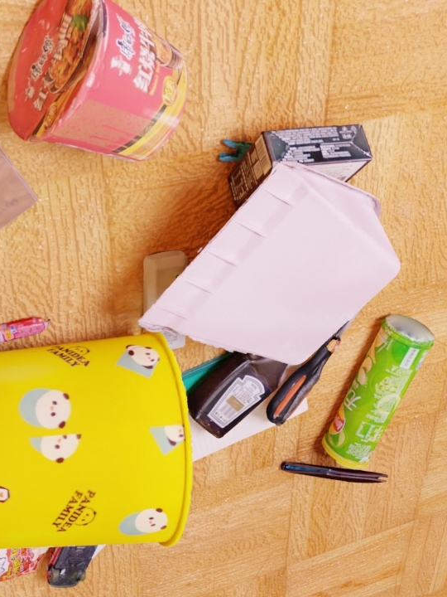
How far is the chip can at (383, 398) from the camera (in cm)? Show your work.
Opposite edges: (416, 319), (337, 463)
Actual size parallel to the image plane ~ 22.3 cm
Size in the image = sqrt((416 - 337)**2 + (463 - 319)**2) = 164 px
Focal length ~ 760 px
Distance = focal length * actual size / size in the image = 760 * 22.3 / 164 = 103.3 cm
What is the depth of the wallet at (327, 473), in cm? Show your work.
Opposite edges: (280, 467), (385, 480)
Actual size parallel to the image plane ~ 15.3 cm
Size in the image = sqrt((385 - 280)**2 + (480 - 467)**2) = 106 px
Distance = focal length * actual size / size in the image = 760 * 15.3 / 106 = 109.7 cm
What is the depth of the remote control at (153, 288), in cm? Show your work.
Opposite edges: (171, 250), (171, 348)
Actual size parallel to the image plane ~ 11.1 cm
Size in the image = 348 - 250 = 98 px
Distance = focal length * actual size / size in the image = 760 * 11.1 / 98 = 86.1 cm
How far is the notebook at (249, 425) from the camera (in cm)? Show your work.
Opposite edges: (192, 450), (307, 401)
Actual size parallel to the image plane ~ 16.3 cm
Size in the image = sqrt((307 - 192)**2 + (450 - 401)**2) = 125 px
Distance = focal length * actual size / size in the image = 760 * 16.3 / 125 = 99.1 cm
